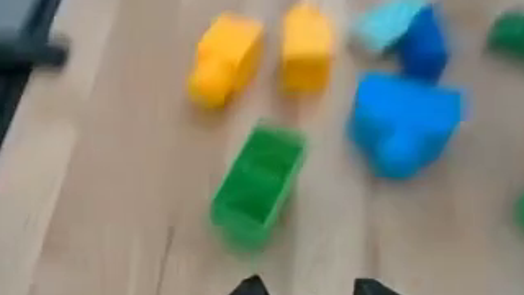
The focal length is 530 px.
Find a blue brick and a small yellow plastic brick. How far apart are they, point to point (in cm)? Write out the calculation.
Blue brick: pixel (405, 118), depth ≈ 31.7 cm
Small yellow plastic brick: pixel (230, 43), depth ≈ 34.9 cm
Offset in the image plane ≈ 11.9 cm
Depth offset = 34.9 - 31.7 = 3.2 cm
Total distance = sqrt(offset in the image plane^2 + depth offset^2) = sqrt(11.9^2 + 3.2^2) = 12.3 cm
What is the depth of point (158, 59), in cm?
38.3
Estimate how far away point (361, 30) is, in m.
0.39
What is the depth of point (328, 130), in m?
0.35
